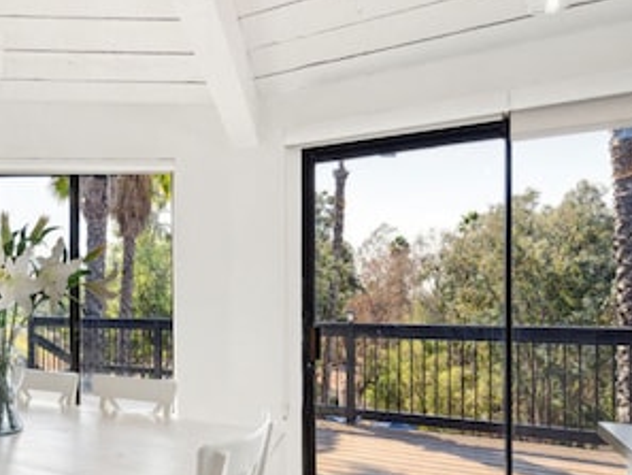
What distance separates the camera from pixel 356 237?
9.80 ft

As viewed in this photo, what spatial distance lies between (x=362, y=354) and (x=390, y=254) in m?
1.05

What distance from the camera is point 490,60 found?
2.61 m

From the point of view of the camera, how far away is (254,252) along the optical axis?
9.21 feet

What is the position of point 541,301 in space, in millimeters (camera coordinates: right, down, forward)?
(1101, 369, 3069)

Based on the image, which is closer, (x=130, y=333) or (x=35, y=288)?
(x=35, y=288)

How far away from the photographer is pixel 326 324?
3003 mm

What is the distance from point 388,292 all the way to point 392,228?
385 millimetres

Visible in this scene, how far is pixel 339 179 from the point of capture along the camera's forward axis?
2967mm

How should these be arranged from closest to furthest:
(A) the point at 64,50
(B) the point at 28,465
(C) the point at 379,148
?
(B) the point at 28,465 → (A) the point at 64,50 → (C) the point at 379,148

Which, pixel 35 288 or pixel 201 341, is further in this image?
pixel 201 341

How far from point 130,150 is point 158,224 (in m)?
0.51

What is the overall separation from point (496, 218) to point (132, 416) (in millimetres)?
1967

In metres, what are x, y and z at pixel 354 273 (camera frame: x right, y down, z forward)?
(0.17, 0.22, 3.00)

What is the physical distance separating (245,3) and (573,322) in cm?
249

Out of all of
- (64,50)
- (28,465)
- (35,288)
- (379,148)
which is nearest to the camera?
(28,465)

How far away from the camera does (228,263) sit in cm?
283

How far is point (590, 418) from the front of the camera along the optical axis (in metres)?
3.54

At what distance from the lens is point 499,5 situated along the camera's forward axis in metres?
2.41

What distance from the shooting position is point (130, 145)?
9.22 ft

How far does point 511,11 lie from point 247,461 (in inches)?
81.4

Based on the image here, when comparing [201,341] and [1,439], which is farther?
[201,341]

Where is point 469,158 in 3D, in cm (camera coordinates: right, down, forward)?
(68, -36, 287)
